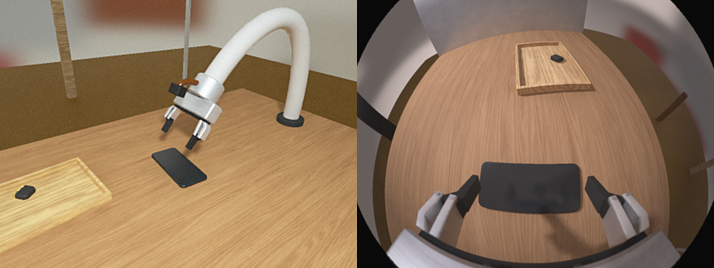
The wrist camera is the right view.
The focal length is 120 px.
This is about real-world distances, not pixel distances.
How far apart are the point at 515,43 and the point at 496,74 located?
0.234 m

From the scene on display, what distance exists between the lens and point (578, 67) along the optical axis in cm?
26.1

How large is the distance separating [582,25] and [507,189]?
78.8 cm

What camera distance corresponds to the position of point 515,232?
13.3 centimetres

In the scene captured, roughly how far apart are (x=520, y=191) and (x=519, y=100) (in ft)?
0.569

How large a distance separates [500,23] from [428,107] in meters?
0.534

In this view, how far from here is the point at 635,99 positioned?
236 millimetres

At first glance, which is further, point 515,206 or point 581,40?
point 581,40

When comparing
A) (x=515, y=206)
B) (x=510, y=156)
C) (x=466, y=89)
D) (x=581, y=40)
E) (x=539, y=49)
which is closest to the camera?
(x=515, y=206)

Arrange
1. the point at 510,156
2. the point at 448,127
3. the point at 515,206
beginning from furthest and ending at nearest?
the point at 448,127 → the point at 510,156 → the point at 515,206

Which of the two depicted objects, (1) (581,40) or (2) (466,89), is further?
(1) (581,40)

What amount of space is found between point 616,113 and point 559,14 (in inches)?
23.11

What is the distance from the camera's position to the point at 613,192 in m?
0.151

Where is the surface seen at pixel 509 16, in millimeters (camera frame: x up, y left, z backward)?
(587, 127, -375)

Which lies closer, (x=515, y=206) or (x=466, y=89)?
(x=515, y=206)

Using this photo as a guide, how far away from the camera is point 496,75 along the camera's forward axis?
0.282m

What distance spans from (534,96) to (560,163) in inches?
5.72

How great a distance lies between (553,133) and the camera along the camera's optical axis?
20.2 centimetres

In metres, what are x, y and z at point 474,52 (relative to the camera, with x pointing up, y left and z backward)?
(0.357, 0.264, -0.384)

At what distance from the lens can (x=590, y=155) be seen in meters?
0.182

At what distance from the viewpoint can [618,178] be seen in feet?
0.526

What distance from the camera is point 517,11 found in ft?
1.171

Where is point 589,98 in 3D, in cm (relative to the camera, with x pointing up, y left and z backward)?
(7.8, -12.0, -23.5)
